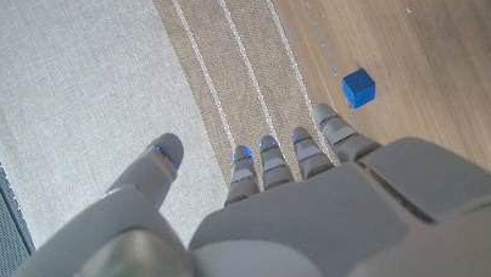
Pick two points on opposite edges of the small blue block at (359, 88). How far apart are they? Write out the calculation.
True span ~ 3.2 cm
Opposite edges: (352, 73), (366, 101)
Apparent span = sqrt((366 - 352)**2 + (101 - 73)**2) = 31 px
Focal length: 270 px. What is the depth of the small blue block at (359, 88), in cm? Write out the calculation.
Distance = focal length * true span / apparent span = 270 * 3.2 / 31 = 27.9 cm
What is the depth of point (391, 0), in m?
0.199
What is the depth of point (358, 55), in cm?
29.6
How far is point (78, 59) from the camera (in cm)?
70.3
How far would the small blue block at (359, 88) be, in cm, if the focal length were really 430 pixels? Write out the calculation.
Distance = focal length * true span / apparent span = 430 * 3.2 / 31 = 44.4 cm
